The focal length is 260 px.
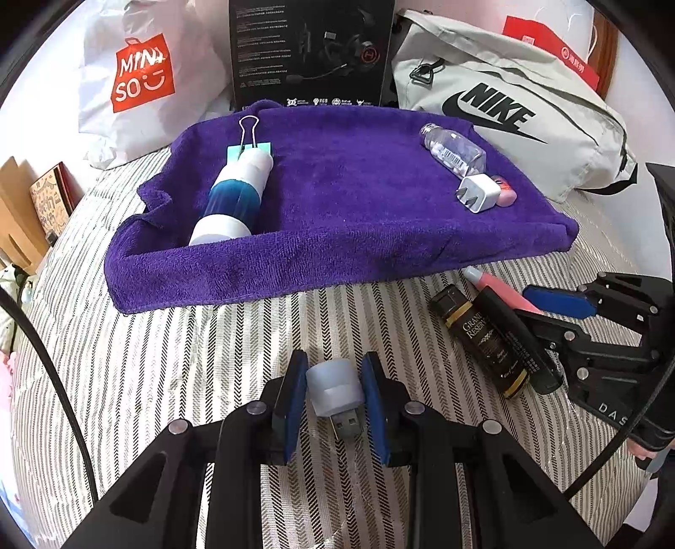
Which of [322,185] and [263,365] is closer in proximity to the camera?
[263,365]

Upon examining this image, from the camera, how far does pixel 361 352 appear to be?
5.09 inches

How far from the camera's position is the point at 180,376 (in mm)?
115

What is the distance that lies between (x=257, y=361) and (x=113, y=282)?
0.340 feet

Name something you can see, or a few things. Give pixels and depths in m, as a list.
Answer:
- small white USB night light [336, 386]: 0.101 m
- pink tin [503, 195]: 0.191 m
- purple towel [359, 202]: 0.184 m
- white charger plug [478, 194]: 0.178 m
- teal binder clip [249, 145]: 0.194 m
- striped bedcover [168, 359]: 0.120 m

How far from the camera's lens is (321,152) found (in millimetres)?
224

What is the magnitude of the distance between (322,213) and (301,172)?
0.06 metres

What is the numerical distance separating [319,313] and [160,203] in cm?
12.9

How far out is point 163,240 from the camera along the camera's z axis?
13.7cm

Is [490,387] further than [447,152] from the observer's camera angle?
No

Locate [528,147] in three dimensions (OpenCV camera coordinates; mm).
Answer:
(242, -182, 215)

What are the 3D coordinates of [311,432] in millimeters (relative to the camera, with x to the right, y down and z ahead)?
(-10, 63, 106)

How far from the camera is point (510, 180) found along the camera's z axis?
0.20m

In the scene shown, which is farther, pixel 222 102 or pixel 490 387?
pixel 222 102

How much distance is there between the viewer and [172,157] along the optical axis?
170mm

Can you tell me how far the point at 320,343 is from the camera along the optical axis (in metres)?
0.13

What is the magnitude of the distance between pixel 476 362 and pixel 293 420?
10.7cm

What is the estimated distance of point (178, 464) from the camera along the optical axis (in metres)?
0.05
